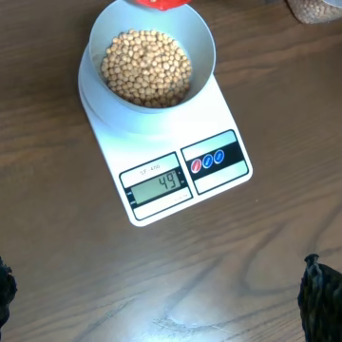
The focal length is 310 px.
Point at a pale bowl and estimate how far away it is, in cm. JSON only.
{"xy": [204, 48], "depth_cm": 30.7}
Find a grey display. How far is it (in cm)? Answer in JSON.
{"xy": [157, 182], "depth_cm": 33.6}
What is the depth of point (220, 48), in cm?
39.2
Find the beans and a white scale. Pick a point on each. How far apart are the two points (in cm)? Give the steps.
Beans: at (144, 66), depth ≈ 31.6 cm
White scale: at (166, 143), depth ≈ 33.8 cm
Gap across the image ≈ 8.0 cm
Depth gap = 33.8 - 31.6 = 2.2 cm
Straight-line distance = √(gap across the image² + depth gap²) = √(8.0² + 2.2²) = 8.3 cm
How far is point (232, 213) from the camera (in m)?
0.362
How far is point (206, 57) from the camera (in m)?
0.304
